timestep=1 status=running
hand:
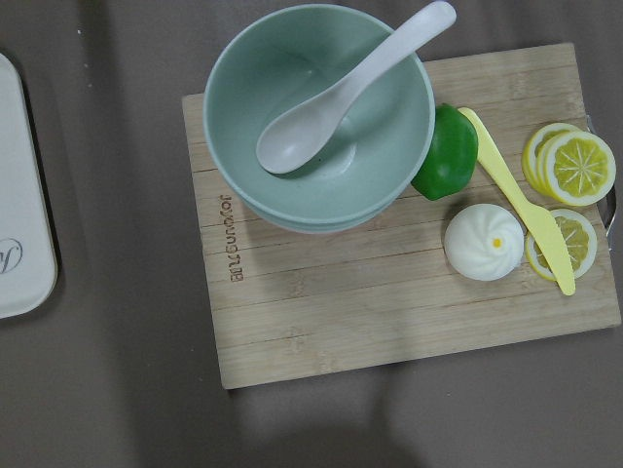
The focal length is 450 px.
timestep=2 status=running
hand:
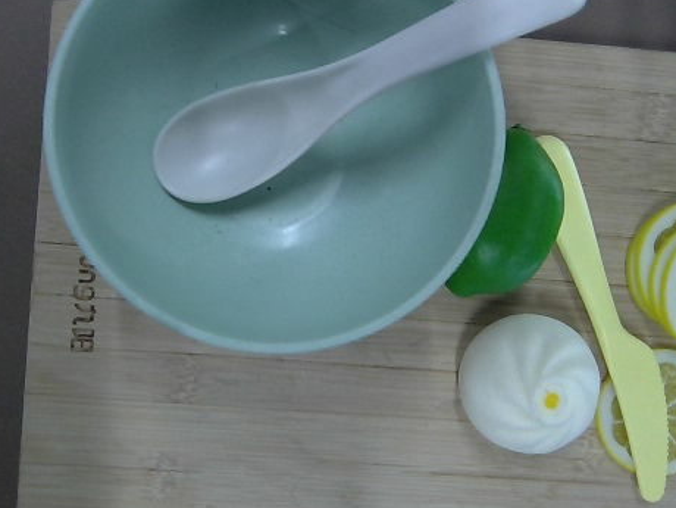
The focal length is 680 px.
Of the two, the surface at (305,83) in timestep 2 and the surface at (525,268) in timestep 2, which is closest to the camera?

the surface at (305,83) in timestep 2

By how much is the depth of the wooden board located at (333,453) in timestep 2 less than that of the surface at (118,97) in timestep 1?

64 millimetres

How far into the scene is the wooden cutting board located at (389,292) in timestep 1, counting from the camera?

361 millimetres

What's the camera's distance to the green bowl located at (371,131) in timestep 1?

309 millimetres

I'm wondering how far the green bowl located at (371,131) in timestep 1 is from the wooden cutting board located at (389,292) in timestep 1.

131 millimetres

